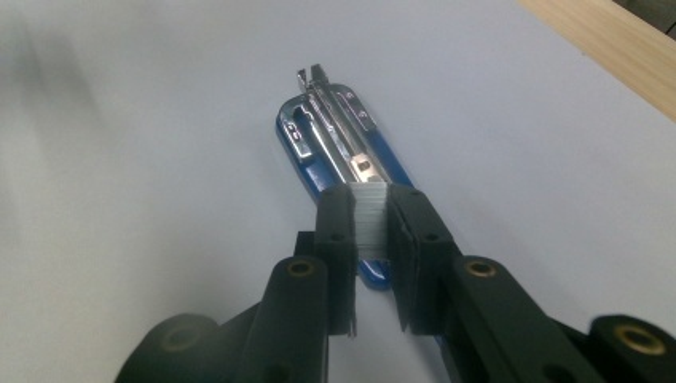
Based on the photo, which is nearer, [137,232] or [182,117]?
[137,232]

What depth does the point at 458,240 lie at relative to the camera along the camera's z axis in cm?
19.4

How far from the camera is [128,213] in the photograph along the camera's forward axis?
0.689 ft

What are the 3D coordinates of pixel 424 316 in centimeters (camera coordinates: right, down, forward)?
(2.0, 2.8, 7.8)

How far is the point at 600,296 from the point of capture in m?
0.177

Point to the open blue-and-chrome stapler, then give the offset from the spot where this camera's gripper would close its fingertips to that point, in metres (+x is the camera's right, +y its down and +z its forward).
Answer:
(335,136), offset (-0.010, -0.039, 0.082)

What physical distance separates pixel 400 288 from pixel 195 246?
0.492 ft

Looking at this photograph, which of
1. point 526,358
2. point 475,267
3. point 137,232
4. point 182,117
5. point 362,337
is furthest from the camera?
point 182,117

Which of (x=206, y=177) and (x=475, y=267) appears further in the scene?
(x=206, y=177)

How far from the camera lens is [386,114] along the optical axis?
23.8 cm

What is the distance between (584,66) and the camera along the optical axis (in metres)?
0.250

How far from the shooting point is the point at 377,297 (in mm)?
181

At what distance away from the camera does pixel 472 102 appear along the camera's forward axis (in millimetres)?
239

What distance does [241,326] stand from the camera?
0.210 feet

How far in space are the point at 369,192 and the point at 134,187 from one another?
185 mm

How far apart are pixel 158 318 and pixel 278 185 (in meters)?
0.097

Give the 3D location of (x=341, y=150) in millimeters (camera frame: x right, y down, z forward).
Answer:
(3, -23, 191)

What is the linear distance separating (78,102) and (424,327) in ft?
0.951
